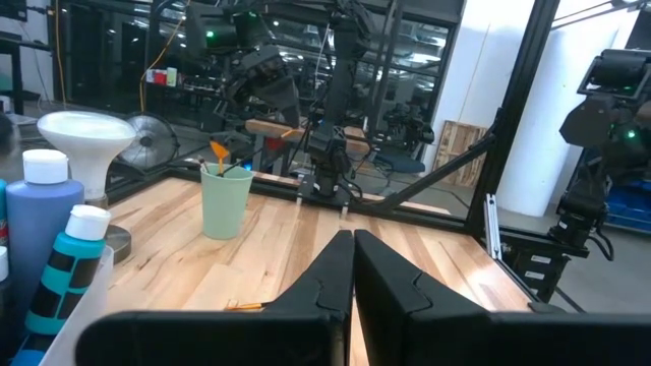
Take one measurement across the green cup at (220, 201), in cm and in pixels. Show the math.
Physical size ≈ 6.4 cm
Edges: (203, 199), (245, 205)
Size in pixels = sqrt((245 - 203)^2 + (205 - 199)^2) = 42 px
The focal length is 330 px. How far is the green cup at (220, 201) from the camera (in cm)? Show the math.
Depth = focal length * physical size / size in pixels = 330 * 6.4 / 42 = 50.3 cm
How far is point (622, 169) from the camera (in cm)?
68.8
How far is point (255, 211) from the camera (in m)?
0.662
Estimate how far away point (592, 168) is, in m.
0.732
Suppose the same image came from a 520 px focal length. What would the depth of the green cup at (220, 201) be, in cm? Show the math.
Depth = focal length * physical size / size in pixels = 520 * 6.4 / 42 = 79.2 cm
